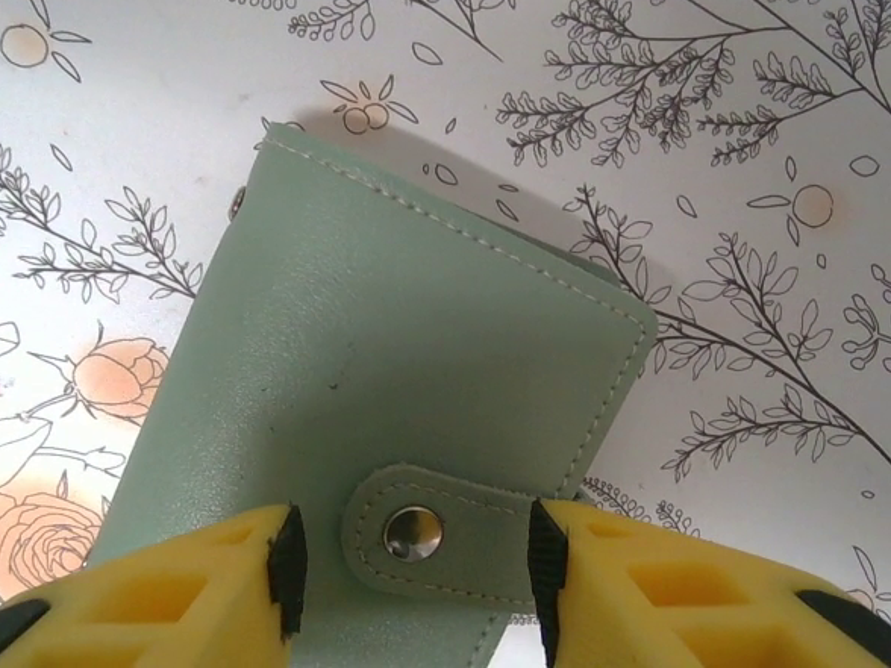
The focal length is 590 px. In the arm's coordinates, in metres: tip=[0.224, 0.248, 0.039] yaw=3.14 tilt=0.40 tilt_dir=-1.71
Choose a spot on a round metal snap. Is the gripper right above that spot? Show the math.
Round metal snap: pixel (411, 533)
Spot straight below the gripper: (417, 517)
Error right in the picture ~ -0.001 m
Error up in the picture ~ -0.003 m
Picture right, in the arm's axes = (cos(yaw), sin(yaw)) = (cos(3.14), sin(3.14)) = (-1.000, 0.002)
Picture up, in the arm's axes = (-sin(yaw), cos(yaw)) = (-0.002, -1.000)
Move = error right * picture right + error up * picture up = -0.001 * (-1.000, 0.002) + (-0.003) * (-0.002, -1.000) = (0.001, 0.003) m
New position = tip + move = (0.224, 0.248) + (0.001, 0.003) = (0.225, 0.251) m
Distance to move = sqrt(0.001**2 + 0.003**2) = 0.003 m
Lined up (within 0.02 m)? 0.003 < 0.02, so yes
